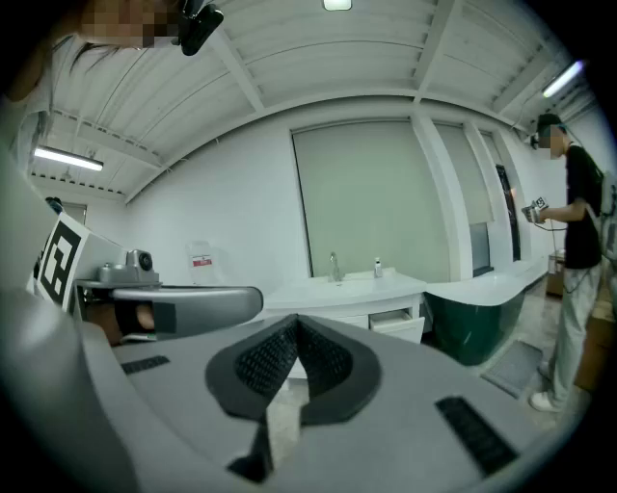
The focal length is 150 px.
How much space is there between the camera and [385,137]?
4.049 ft

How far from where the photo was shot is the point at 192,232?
4.680 feet

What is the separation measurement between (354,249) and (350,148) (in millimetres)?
1037

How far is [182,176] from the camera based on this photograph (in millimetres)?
1486

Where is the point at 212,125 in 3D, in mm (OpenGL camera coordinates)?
(-1034, 1350, -1183)

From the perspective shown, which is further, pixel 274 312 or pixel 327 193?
pixel 327 193

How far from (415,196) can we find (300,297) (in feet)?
4.641

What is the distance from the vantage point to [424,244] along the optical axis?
117.5 centimetres

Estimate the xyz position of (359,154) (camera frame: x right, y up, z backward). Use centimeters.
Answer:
(54.7, 92.8, -128.2)

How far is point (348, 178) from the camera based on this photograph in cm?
130.1

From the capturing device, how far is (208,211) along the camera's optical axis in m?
1.387

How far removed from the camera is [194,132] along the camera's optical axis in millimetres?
1197

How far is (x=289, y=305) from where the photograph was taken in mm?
770

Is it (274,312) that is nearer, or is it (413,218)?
(274,312)

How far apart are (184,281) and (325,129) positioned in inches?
95.04

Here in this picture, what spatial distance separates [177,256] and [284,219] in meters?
1.473

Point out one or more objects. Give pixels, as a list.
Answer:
- drawer (397, 323)
